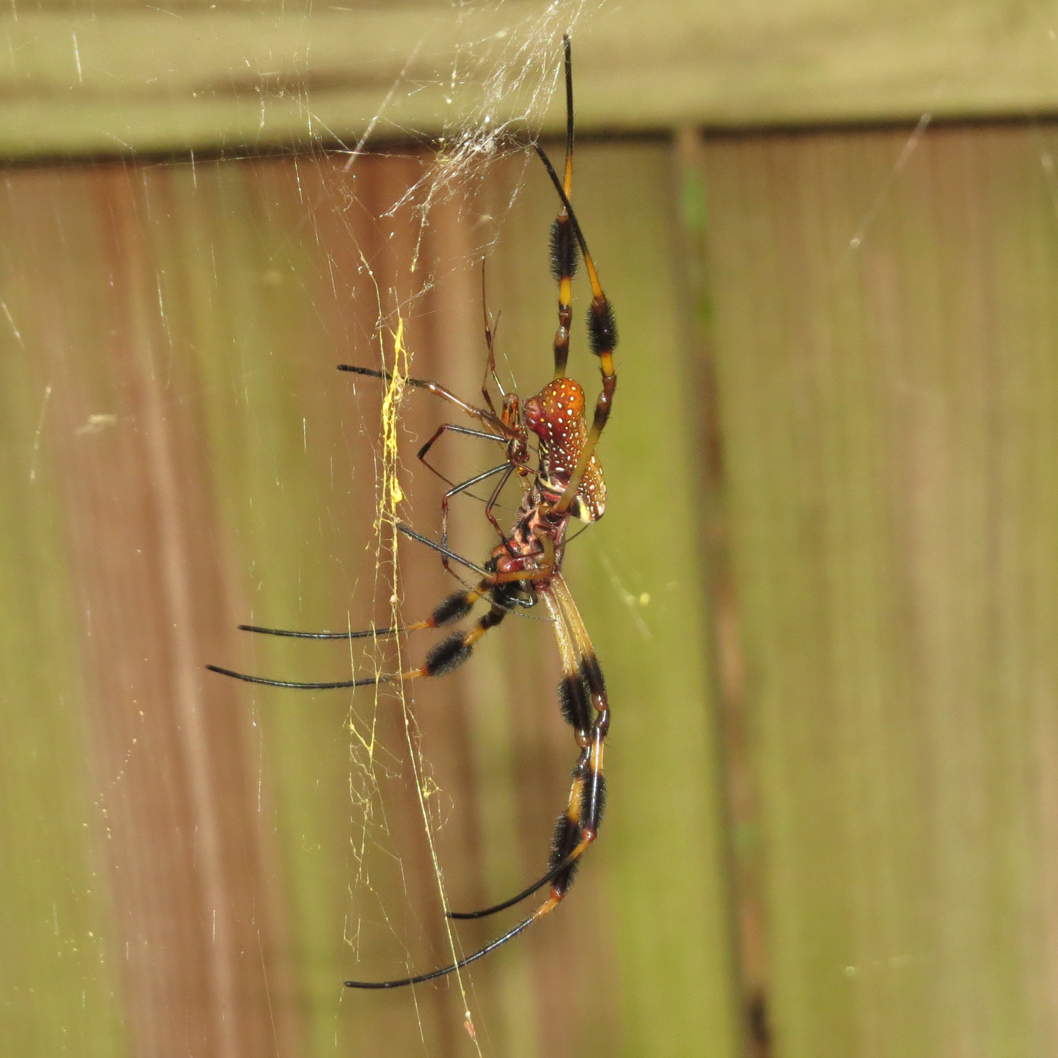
(1) what length is the golden silk orb-weaver spider at pixel (524, 551)
Give it in centimeters.
Solution: approx. 10.0 cm
